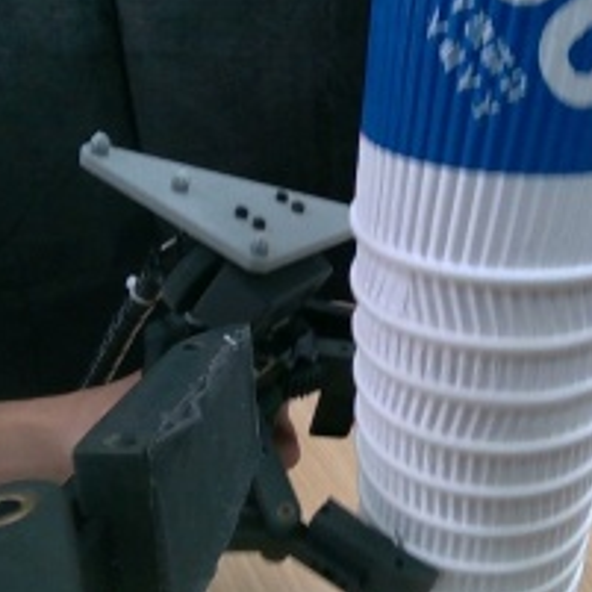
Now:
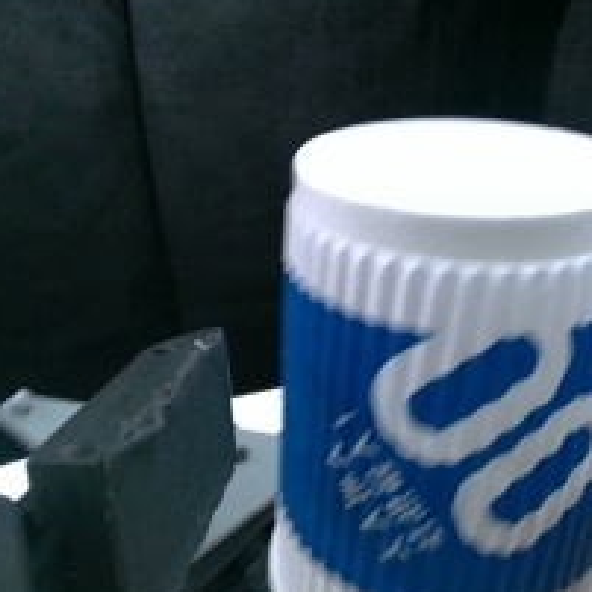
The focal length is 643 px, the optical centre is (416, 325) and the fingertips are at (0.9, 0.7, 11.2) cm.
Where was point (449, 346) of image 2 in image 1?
out of view
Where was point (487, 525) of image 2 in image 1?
[565, 71]
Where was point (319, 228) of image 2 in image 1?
out of view
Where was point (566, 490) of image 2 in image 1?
out of view
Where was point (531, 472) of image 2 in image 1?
out of view
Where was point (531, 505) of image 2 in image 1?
out of view
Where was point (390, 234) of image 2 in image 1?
out of view
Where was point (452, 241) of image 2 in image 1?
out of view
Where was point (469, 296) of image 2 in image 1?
out of view
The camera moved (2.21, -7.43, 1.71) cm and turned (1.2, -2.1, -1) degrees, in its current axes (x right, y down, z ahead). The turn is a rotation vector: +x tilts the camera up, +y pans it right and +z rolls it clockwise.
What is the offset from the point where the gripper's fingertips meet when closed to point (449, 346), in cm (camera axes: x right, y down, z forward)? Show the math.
Same point in image 1: out of view, so can't triangulate
Estimated depth ≈ 9.7 cm
Right of the camera = (x - centre x) × depth / focal length = (449 - 416) × 9.7 / 643 = 0.5 cm
Down from the camera = (y - centre y) × depth / focal length = (346 - 325) × 9.7 / 643 = 0.3 cm
From the fingertips = (right, down, depth) - fingertips = (0.5, 0.3, 9.7) - (0.9, 0.7, 11.2) = (-0.4, -0.4, -1.5) cm
Between the fingers? yes
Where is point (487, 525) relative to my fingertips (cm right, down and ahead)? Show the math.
Same point in image 1: (565, 71)
Lens distortion: small
Without the rotation = (565, 71) rotated by (-1.2, 2.1, 1) degrees = (593, 87)
Disparity in y = 87 - 525 = -438 px
Pixels from centre = 87 - 325 = -238 px
Depth = (focal length × move down - pixels from centre × move ahead) / disparity = (643 × (-7.43) - (-238) × 1.71) / (-438) = (-4777.49 - (-406.98)) / (-438) = -4370.51 / (-438) = 10.0 cm
Right of the camera = (x - centre x) × depth / focal length = (487 - 416) × 10.0 / 643 = 1.1 cm
Down from the camera = (y - centre y) × depth / focal length = (525 - 325) × 10.0 / 643 = 3.1 cm
From the fingertips = (right, down, depth) - fingertips = (1.1, 3.1, 10.0) - (0.9, 0.7, 11.2) = (0.2, 2.4, -1.2) cm
Between the fingers? no
